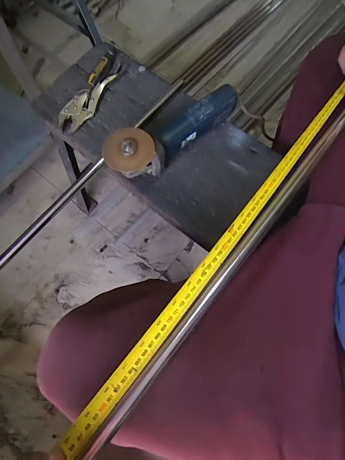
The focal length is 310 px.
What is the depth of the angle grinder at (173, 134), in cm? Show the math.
Edge pixels: (102, 157), (237, 99)
Physical size across the line of sight ≈ 28.9 cm
Size in the image = sqrt((237 - 102)^2 + (157 - 99)^2) = 147 px
Depth = focal length * physical size / size in the image = 310 * 28.9 / 147 = 60.9 cm
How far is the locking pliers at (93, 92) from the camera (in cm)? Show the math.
Edge pixels: (117, 60), (62, 131)
Physical size across the line of sight ≈ 19.5 cm
Size in the image = sqrt((117 - 62)^2 + (131 - 60)^2) = 90 px
Depth = focal length * physical size / size in the image = 310 * 19.5 / 90 = 67.2 cm
